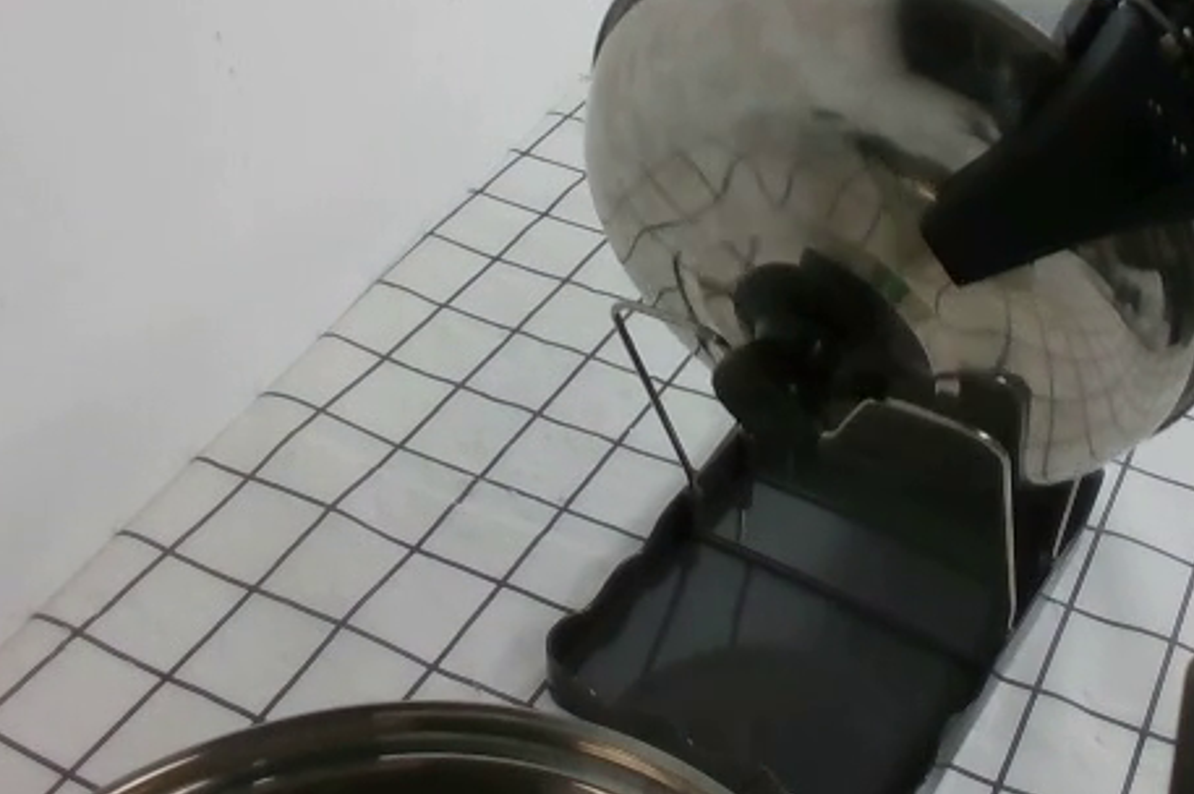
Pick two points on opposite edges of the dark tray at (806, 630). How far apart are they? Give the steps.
Actual size: about 14.7 cm
Edges: (672, 503), (985, 677)
Apparent size = sqrt((985 - 672)^2 + (677 - 503)^2) = 358 px
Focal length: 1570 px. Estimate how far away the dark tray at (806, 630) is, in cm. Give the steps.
Distance = focal length * actual size / apparent size = 1570 * 14.7 / 358 = 64.5 cm
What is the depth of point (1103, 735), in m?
0.587
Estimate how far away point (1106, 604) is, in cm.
63.8
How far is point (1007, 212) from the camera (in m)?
0.394
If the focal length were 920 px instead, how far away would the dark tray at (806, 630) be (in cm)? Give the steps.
Distance = focal length * actual size / apparent size = 920 * 14.7 / 358 = 37.8 cm
